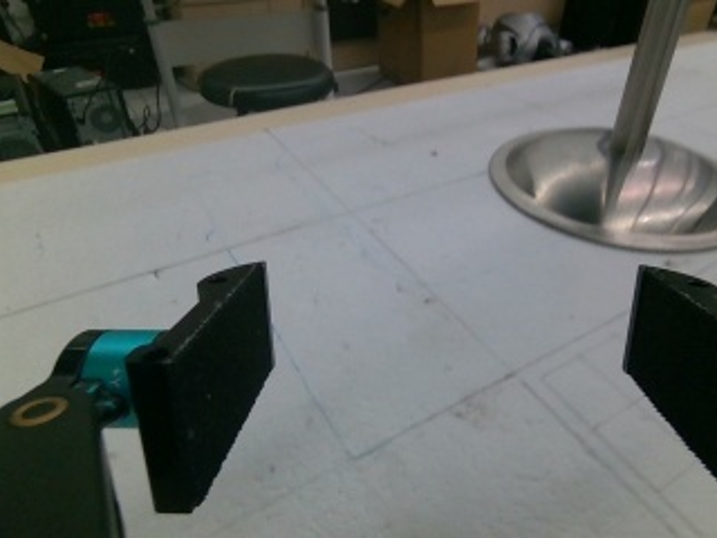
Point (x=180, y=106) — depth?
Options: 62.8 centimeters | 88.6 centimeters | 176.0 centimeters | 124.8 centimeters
176.0 centimeters
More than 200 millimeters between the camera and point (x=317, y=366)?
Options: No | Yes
No
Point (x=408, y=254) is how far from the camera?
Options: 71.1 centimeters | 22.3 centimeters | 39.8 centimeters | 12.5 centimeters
22.3 centimeters
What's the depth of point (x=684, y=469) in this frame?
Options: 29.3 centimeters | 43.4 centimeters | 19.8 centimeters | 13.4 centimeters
13.4 centimeters
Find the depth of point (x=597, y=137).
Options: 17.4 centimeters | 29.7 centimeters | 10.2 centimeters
29.7 centimeters
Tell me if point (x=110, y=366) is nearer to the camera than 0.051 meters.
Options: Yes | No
No
